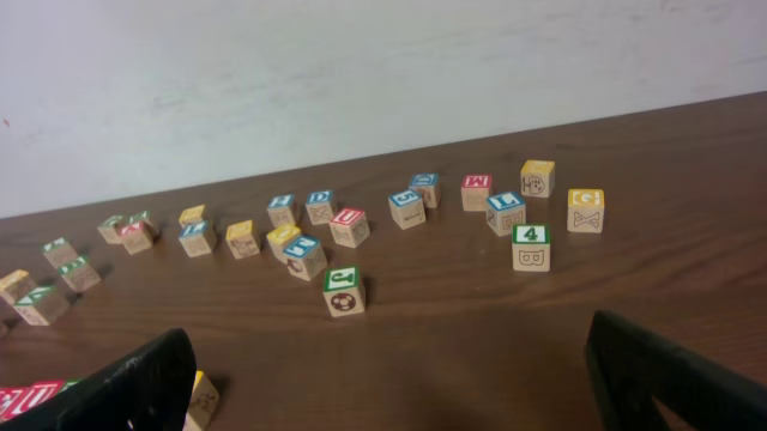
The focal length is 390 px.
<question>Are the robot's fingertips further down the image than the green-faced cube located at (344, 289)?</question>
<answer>Yes.</answer>
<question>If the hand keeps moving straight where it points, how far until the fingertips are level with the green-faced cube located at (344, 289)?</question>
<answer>About 7.8 in, forward only.</answer>
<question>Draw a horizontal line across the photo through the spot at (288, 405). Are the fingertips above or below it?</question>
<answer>In the photo, the fingertips are above the spot at (288, 405).</answer>
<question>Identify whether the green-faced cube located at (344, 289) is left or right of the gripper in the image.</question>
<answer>It's left for the green-faced cube located at (344, 289).</answer>
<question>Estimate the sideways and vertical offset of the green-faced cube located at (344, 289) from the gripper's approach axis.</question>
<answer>Shift 1.2 in left and 4.8 in down.</answer>
